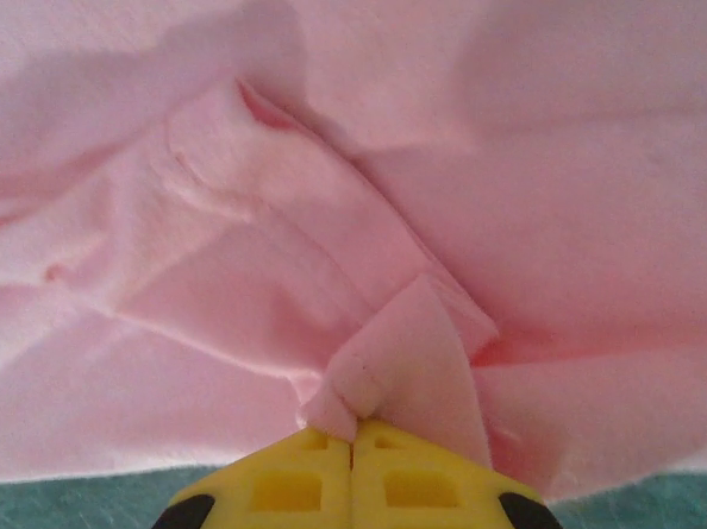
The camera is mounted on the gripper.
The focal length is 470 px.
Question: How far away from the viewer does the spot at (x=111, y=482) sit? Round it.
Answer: 17 cm

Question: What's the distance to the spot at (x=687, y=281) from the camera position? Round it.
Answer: 10 cm

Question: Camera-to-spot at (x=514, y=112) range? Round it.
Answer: 10 cm

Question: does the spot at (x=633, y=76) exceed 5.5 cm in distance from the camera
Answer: Yes

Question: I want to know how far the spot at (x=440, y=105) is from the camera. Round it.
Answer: 10 cm

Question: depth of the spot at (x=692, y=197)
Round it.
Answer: 10 cm

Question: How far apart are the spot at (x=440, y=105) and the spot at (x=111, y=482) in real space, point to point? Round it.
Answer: 17 cm

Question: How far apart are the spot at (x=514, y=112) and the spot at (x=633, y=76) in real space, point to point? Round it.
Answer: 2 cm

